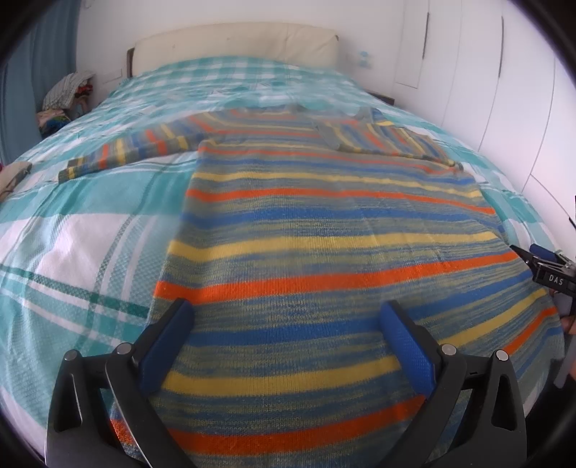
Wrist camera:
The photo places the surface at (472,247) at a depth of 0.13 meters.
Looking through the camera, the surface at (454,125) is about 1.00 meters away.
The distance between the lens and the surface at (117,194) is 0.16 meters.
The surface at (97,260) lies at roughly 0.11 meters from the camera.
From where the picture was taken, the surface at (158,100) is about 0.64 meters away.
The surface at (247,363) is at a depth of 0.08 meters.
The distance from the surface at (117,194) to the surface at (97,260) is 0.09 meters.
